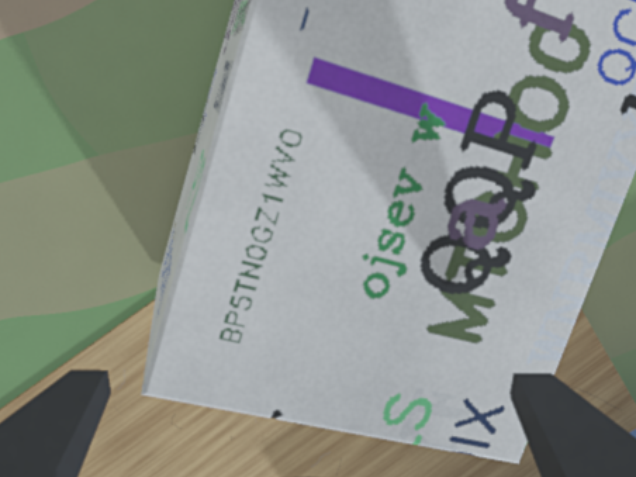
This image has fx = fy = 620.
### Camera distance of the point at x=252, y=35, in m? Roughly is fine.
around 0.09 metres

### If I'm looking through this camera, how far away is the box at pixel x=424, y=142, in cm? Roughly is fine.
around 10 centimetres

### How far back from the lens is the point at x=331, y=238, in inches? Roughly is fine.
around 4 inches

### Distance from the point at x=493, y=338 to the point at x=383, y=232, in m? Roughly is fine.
around 0.03 metres

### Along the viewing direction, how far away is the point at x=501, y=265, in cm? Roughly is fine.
around 11 centimetres

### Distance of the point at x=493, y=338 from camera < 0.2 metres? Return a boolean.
true

